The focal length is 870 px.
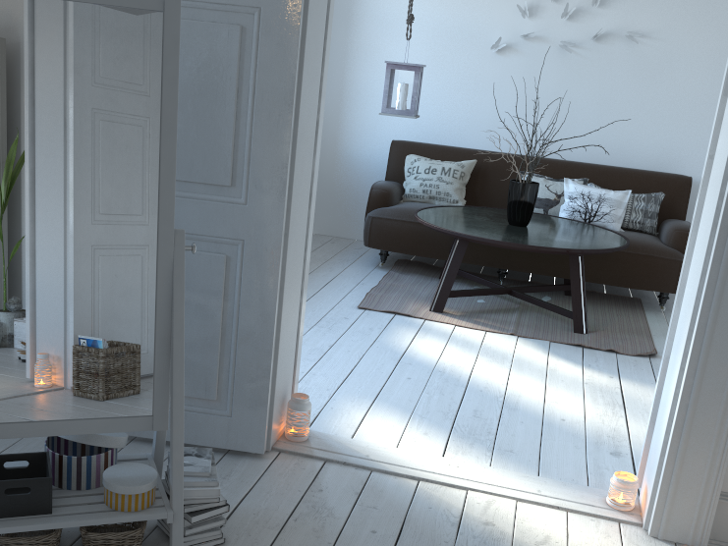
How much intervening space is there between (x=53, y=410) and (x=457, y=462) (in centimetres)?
152

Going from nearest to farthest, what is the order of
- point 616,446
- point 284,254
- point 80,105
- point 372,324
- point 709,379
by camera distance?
point 80,105 → point 709,379 → point 284,254 → point 616,446 → point 372,324

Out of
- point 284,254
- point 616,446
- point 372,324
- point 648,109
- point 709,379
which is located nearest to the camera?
point 709,379

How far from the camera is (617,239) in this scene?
5318 mm

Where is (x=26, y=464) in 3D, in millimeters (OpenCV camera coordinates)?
(-958, 541, 2413)

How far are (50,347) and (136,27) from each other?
2.69 feet

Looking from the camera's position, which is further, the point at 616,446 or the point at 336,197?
the point at 336,197

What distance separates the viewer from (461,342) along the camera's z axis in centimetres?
463

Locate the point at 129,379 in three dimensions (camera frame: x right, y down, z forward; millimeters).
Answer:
(-618, 280, 2261)

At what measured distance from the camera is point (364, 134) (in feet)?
22.4

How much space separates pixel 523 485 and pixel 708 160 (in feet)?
4.04

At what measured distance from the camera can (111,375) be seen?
2.24 metres

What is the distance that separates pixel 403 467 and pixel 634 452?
1010 millimetres

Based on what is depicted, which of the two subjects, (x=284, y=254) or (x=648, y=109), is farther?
(x=648, y=109)

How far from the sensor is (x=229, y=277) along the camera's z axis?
2.87 m

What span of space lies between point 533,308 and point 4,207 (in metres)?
3.91

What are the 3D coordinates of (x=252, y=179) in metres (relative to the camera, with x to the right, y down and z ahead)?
(-0.36, -0.30, 2.78)

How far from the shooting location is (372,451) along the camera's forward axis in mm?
3143

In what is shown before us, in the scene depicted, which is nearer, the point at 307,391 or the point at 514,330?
the point at 307,391

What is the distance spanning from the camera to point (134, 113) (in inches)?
85.2

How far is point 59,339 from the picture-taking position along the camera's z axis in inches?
85.7

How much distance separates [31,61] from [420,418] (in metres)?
2.10

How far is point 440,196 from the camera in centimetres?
627
